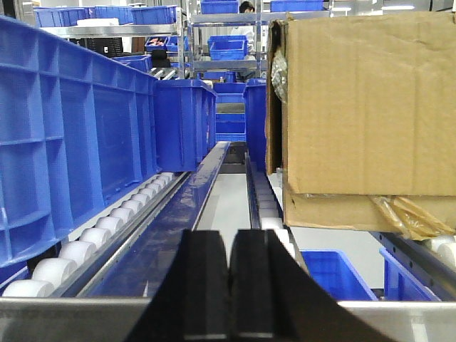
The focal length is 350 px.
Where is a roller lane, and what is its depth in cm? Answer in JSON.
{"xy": [107, 236], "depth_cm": 34.0}
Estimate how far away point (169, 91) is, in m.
0.623
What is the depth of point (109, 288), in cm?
24.5
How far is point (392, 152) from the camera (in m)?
0.314
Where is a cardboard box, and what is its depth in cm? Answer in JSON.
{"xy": [363, 115], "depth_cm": 31.4}
